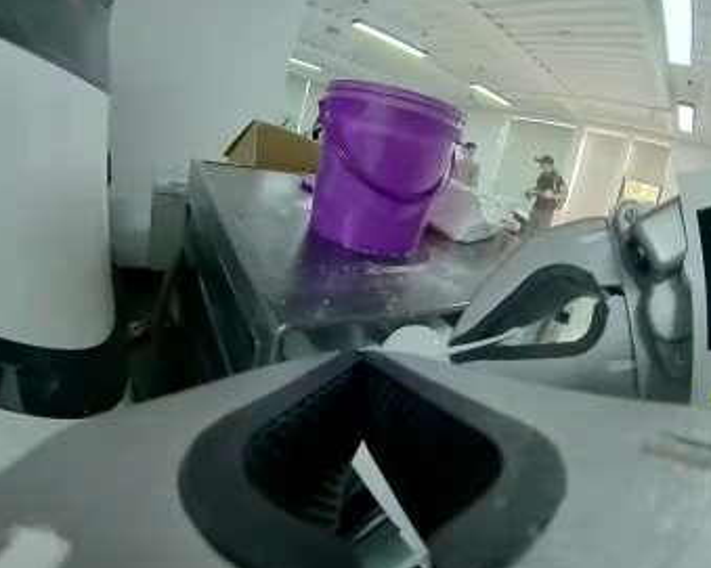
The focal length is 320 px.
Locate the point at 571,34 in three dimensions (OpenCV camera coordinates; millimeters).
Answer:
(2191, -2302, 2089)

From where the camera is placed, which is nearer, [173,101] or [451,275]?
[451,275]

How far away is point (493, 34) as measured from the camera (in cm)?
256.0

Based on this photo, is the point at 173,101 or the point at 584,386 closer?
the point at 584,386

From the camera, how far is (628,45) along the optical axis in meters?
1.837

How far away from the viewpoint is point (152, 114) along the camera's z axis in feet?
3.638

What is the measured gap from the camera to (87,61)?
0.608ft

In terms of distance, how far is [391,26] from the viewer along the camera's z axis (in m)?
3.050

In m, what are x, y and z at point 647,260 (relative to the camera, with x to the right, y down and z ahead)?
(0.126, -0.002, 0.111)

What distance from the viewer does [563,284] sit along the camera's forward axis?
157mm

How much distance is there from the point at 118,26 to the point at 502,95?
4913 millimetres

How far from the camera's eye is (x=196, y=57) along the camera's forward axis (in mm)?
1067

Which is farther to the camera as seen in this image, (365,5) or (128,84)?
(365,5)

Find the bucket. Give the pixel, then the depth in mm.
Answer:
[382, 170], 281 mm

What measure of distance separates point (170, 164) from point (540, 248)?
159.6 centimetres

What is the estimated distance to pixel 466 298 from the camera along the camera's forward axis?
10.82 inches

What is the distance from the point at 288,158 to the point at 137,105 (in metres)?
0.747

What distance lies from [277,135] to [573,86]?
4.748 m
